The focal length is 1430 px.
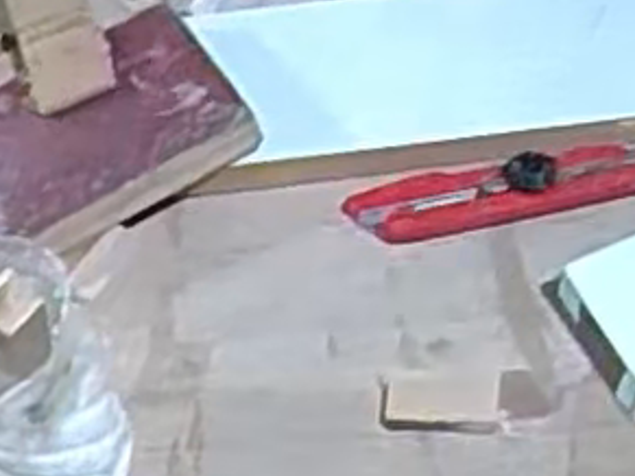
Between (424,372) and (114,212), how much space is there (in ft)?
0.486

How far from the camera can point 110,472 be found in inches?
21.54

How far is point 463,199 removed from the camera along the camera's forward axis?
63.3 cm

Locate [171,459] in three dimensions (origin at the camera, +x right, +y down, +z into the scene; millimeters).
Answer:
(-58, 88, 575)

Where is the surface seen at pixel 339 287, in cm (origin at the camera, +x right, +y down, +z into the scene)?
(0.9, 2.1, 61.9)

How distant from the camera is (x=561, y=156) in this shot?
0.632 m

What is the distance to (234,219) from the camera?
63.8 centimetres

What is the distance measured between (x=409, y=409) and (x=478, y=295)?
0.205 feet

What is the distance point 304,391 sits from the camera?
1.944 ft

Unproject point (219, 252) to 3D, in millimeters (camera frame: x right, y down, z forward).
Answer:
(-43, 6, 633)

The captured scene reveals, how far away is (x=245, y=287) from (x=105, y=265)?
0.061 m

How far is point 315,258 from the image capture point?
62.8 cm

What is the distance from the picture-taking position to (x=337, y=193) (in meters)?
0.641

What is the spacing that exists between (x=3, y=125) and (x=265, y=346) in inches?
6.13

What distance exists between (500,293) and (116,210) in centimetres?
16.7

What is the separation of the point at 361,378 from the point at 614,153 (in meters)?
0.154

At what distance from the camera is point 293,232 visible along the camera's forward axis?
63.5 cm

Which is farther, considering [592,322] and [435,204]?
[435,204]

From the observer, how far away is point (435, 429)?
569 millimetres

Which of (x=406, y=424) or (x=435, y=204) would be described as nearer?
(x=406, y=424)
